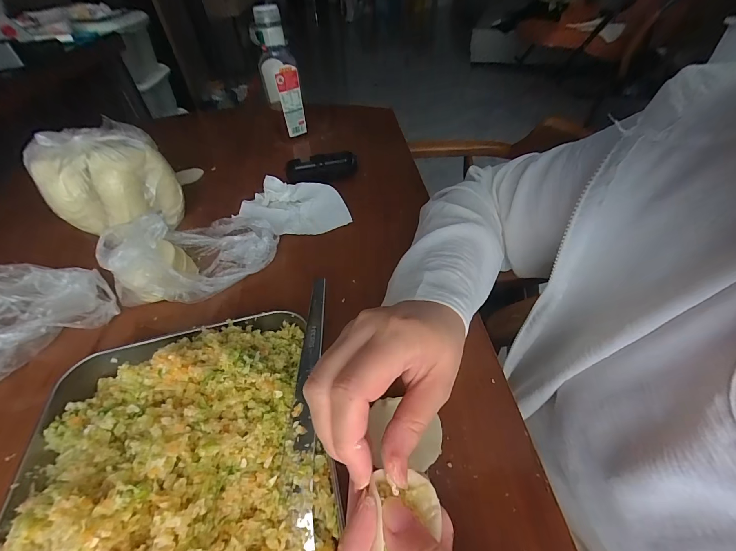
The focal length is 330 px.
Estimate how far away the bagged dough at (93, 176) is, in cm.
42.3
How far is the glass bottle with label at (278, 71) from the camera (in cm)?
58.5
